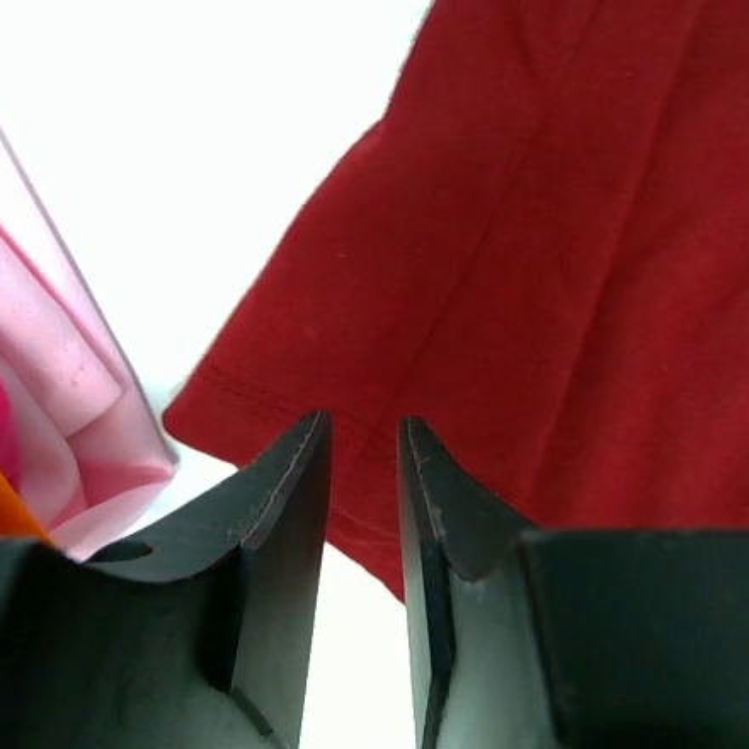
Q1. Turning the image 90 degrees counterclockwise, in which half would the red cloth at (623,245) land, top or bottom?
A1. top

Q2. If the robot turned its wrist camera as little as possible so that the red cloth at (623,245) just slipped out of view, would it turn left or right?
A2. left

